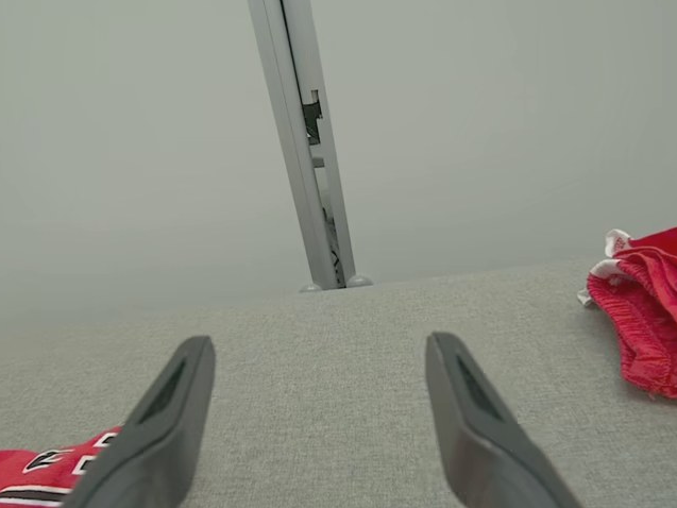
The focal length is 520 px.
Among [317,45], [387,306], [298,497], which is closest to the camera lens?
[298,497]

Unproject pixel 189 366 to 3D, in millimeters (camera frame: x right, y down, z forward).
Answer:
(-28, 21, 96)

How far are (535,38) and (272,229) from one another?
404 mm

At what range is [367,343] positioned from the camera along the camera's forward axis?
1.213ft

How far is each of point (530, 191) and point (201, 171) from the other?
43.7 cm

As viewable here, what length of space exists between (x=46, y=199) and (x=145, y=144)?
0.17m

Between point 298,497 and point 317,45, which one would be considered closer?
point 298,497

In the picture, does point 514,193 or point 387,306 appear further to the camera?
point 514,193

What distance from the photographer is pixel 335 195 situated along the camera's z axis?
71.5 centimetres

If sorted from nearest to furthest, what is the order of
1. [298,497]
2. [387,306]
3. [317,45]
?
[298,497]
[387,306]
[317,45]

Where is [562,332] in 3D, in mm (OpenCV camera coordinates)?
(146, 51, 346)

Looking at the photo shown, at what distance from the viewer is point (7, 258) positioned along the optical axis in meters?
0.76

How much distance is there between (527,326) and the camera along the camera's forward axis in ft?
1.17

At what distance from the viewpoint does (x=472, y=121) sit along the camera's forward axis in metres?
0.66

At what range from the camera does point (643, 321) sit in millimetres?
298

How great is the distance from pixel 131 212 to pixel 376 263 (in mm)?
357

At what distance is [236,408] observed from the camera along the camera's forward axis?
0.32 meters

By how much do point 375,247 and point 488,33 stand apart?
0.30 metres

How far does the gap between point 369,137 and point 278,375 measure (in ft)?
1.35

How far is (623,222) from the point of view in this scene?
0.70m

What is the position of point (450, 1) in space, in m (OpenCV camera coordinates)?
(0.128, -0.289, 0.605)

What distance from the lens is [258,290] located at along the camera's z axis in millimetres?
772

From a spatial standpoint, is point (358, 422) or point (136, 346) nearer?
point (358, 422)
